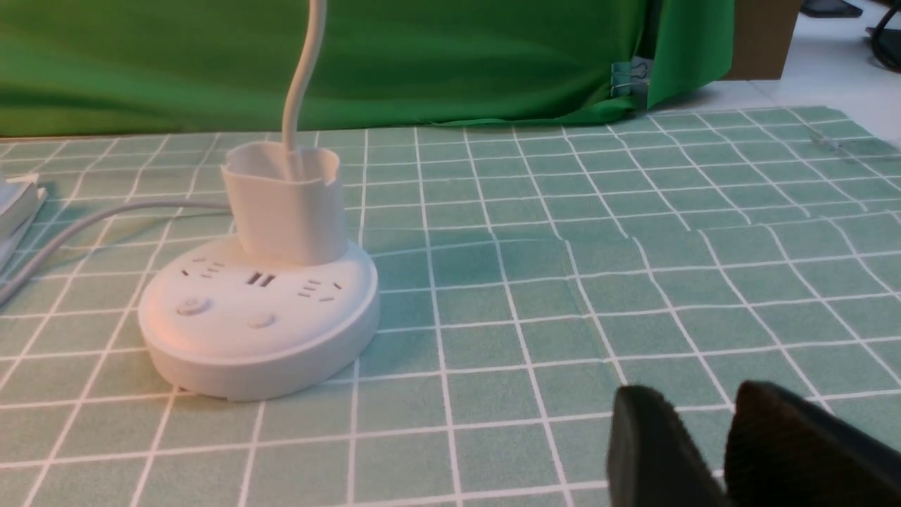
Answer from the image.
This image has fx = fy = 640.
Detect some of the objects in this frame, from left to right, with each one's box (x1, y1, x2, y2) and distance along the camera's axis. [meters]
1. green cloth: [0, 0, 732, 136]; 0.597 m
2. white round power strip: [139, 236, 380, 401]; 0.338 m
3. brown cardboard box: [723, 0, 803, 80]; 0.688 m

